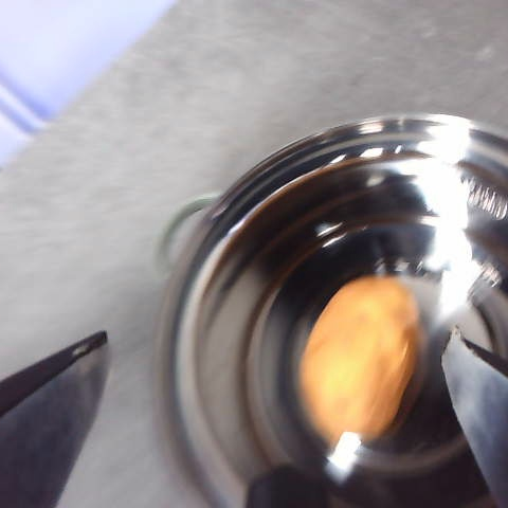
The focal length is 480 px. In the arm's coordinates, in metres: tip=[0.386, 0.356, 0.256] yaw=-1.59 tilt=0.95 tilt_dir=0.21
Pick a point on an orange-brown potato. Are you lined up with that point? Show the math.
Orange-brown potato: pixel (359, 360)
Going straight down, the gripper lands at: (359, 439)
Offset right in the image ~ 0.006 m
Offset up in the image ~ 0.035 m
Image right, in the arm's axes = (cos(yaw), sin(yaw)) = (cos(-1.59), sin(-1.59)) = (-0.019, -1.000)
Image up, in the arm's axes = (-sin(yaw), cos(yaw)) = (1.000, -0.019)
Move = offset right * image right + offset up * image up = 0.006 * (-0.019, -1.000) + 0.035 * (1.000, -0.019) = (0.035, -0.007) m
Target = tip + move = (0.386, 0.356) + (0.035, -0.007) = (0.421, 0.349) m
Length of the move = sqrt(0.035**2 + (-0.007)**2) = 0.036 m
Lined up (within 0.02 m)? 0.036 >= 0.02, so no
